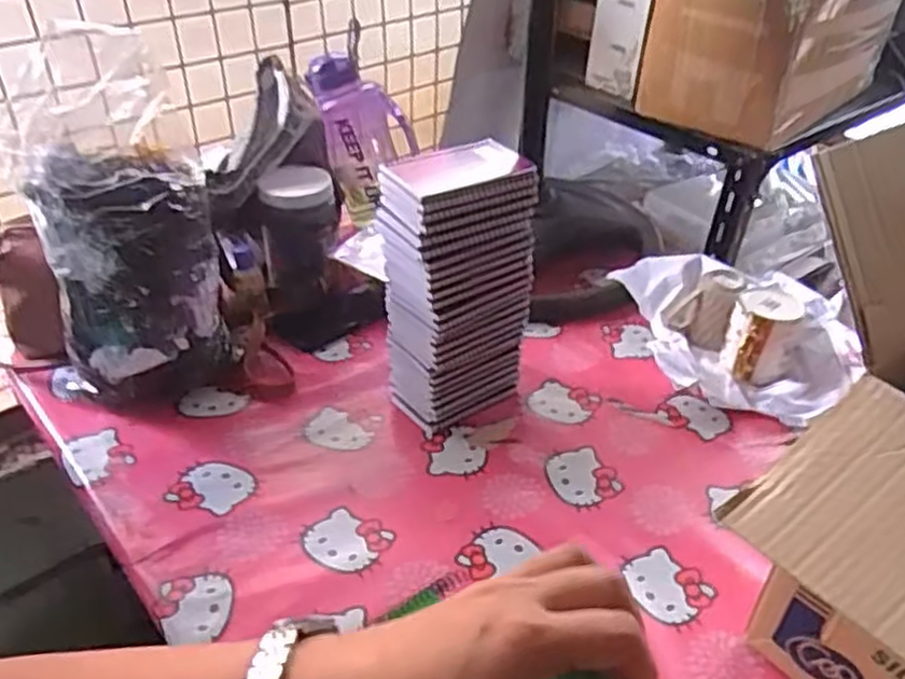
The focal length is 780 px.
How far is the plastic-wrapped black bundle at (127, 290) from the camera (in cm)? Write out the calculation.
Endpoints: (125, 154), (125, 401)
True size ≈ 27.1 cm
Size in the image = 401 - 154 = 247 px
Depth = focal length × true size / size in the image = 780 × 27.1 / 247 = 85.6 cm
